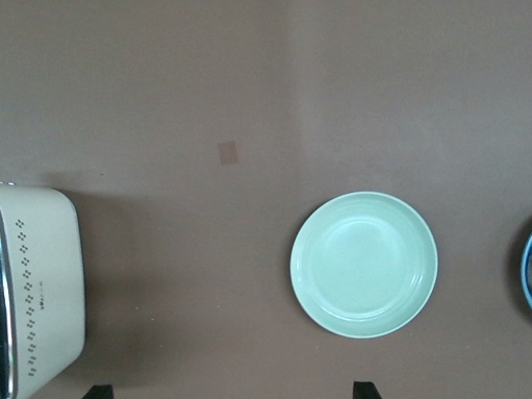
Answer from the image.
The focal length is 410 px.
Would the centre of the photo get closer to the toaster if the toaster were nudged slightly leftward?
no
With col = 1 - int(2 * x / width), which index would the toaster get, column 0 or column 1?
column 1
